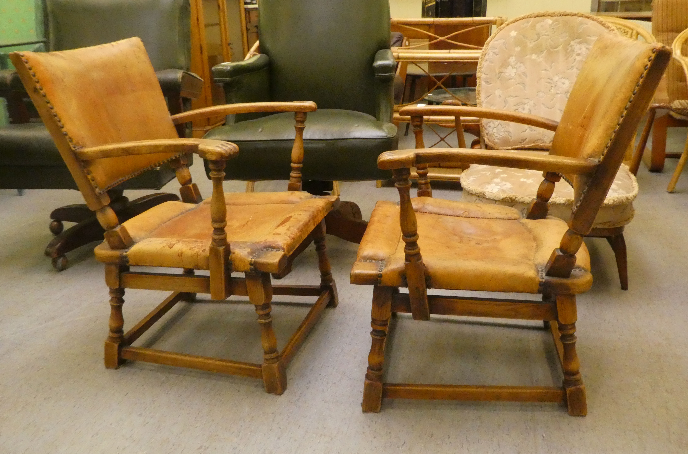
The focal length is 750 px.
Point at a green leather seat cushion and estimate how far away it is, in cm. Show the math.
Position in the image: (320, 146)
Opposite edges: (205, 137), (395, 143)
Apparent span = √((395 − 205)² + (143 − 137)²) = 190 px
Actual span ≈ 55.5 cm
Distance = focal length × actual span ÷ apparent span = 750 × 55.5 ÷ 190 = 219.1 cm
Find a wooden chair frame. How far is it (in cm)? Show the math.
Position in the image: (552, 271)
Opposite edges: (376, 411), (654, 51)
Apparent span = √((654 − 376)² + (411 − 51)²) = 455 px
Actual span ≈ 91.6 cm
Distance = focal length × actual span ÷ apparent span = 750 × 91.6 ÷ 455 = 151.0 cm
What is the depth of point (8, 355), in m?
1.867
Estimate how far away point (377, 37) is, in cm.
251.8
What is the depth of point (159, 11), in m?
2.608
